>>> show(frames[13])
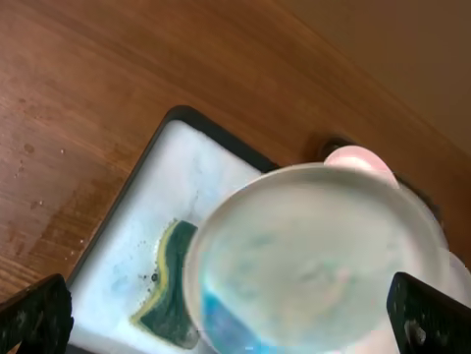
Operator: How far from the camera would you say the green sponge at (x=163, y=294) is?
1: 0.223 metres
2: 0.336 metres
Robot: 2: 0.336 metres
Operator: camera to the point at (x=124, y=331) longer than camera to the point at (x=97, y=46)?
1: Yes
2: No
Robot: 2: No
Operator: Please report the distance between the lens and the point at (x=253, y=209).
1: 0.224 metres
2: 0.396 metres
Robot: 1: 0.224 metres
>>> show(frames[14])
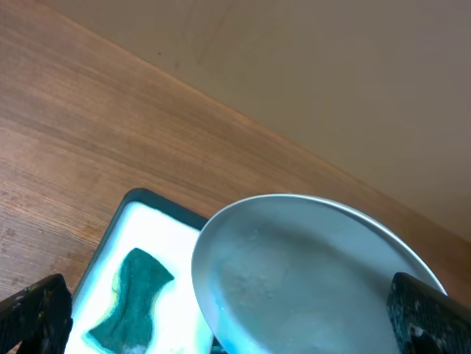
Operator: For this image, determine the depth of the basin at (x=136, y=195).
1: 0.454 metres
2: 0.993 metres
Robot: 1: 0.454 metres
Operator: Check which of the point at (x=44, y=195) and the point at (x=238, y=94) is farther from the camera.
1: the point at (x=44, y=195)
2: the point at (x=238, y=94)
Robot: 2: the point at (x=238, y=94)
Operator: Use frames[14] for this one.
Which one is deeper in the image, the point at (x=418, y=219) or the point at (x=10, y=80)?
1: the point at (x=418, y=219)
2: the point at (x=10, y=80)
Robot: 1: the point at (x=418, y=219)
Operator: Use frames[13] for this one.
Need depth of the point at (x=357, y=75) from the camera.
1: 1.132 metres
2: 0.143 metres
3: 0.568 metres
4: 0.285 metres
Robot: 3: 0.568 metres
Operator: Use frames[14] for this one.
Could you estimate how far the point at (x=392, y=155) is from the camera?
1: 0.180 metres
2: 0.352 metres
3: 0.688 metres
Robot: 3: 0.688 metres
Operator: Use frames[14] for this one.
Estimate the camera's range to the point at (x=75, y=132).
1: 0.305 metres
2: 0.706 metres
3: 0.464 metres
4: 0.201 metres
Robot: 3: 0.464 metres
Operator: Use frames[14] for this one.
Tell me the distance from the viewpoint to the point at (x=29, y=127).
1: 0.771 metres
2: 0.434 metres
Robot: 2: 0.434 metres
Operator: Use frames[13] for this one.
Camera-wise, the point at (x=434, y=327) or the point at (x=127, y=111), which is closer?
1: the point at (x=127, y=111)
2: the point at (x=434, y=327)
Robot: 2: the point at (x=434, y=327)
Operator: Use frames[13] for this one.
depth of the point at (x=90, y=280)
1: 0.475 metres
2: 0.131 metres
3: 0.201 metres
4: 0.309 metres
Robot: 4: 0.309 metres
